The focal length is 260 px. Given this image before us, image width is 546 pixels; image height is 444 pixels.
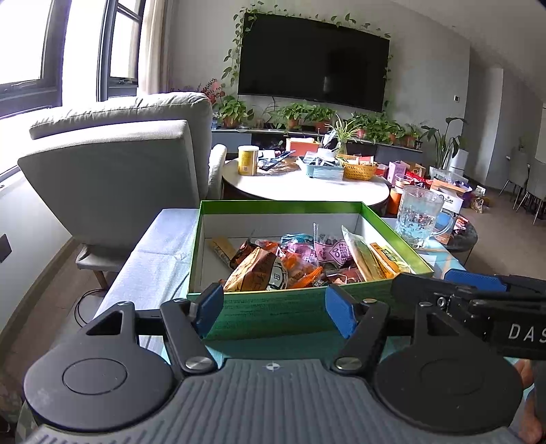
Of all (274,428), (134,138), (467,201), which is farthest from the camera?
(467,201)

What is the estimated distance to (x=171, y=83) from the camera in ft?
7.020

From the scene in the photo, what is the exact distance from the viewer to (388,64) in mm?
2222

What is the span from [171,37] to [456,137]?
3.617 m

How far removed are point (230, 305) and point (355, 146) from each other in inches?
103.79

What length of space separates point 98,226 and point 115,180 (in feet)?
0.868

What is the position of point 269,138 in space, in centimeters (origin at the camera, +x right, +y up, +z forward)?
(-3.1, 88.0, 238.5)

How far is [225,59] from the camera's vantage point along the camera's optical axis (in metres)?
2.117

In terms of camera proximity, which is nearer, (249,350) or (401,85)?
(249,350)

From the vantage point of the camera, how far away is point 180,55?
2.029 m

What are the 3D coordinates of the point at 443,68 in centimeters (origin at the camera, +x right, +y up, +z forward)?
(216.6, 203.9, 222.9)

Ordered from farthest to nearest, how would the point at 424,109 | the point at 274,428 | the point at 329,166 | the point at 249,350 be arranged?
1. the point at 424,109
2. the point at 329,166
3. the point at 249,350
4. the point at 274,428

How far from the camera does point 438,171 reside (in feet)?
8.454

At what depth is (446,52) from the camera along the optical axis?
6.917ft

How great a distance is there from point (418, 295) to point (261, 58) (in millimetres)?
2661

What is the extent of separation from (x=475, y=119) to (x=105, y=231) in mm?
4494

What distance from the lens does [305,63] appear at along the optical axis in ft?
7.189

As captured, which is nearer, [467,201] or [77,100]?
[77,100]

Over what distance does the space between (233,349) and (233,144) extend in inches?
92.36

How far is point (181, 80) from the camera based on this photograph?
7.098 ft

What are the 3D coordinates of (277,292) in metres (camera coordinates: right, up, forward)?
(0.004, -0.056, 0.222)

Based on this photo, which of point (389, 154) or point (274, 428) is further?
point (389, 154)

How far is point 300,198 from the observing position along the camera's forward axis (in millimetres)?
857
